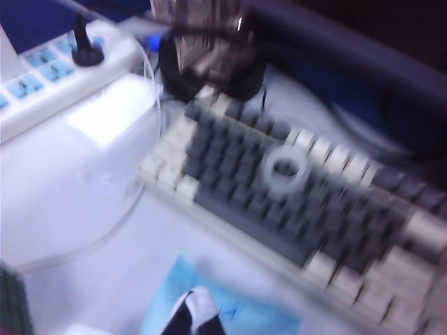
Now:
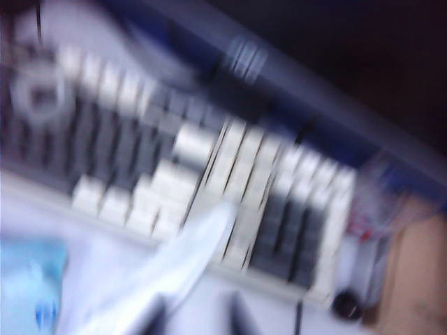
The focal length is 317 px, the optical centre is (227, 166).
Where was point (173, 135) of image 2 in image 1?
[403, 218]
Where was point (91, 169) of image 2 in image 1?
[321, 243]
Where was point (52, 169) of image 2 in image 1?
[286, 238]
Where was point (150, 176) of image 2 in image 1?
[380, 259]
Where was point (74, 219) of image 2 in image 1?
[295, 288]
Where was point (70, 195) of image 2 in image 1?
[301, 267]
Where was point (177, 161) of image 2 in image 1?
[410, 248]
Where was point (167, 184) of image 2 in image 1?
[400, 272]
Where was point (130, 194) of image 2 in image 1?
[360, 275]
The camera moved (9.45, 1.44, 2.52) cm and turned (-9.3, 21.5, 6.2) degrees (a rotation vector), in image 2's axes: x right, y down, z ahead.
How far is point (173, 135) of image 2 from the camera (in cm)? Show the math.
In image 1: (403, 218)
Lens distortion: small
Without the rotation = (403, 218) rotated by (9.3, -21.5, -6.2) degrees = (269, 152)
Shift in x = 269 − 173 = 96 px
Pixels from centre = 269 − 227 = 42 px
Depth = (focal length × move right − pixels from centre × move ahead) / shift = (317 × 9.45 − 42 × 2.52) / 96 = (2995.65 − 105.84) / 96 = 2889.81 / 96 = 30.1 cm
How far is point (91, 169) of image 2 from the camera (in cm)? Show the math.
In image 1: (321, 243)
Lens distortion: small
Without the rotation = (321, 243) rotated by (9.3, -21.5, -6.2) degrees = (203, 184)
Shift in x = 203 − 91 = 112 px
Pixels from centre = 203 − 227 = -24 px
Depth = (focal length × move right − pixels from centre × move ahead) / shift = (317 × 9.45 − (-24) × 2.52) / 112 = (2995.65 − (-60.48)) / 112 = 3056.13 / 112 = 27.3 cm
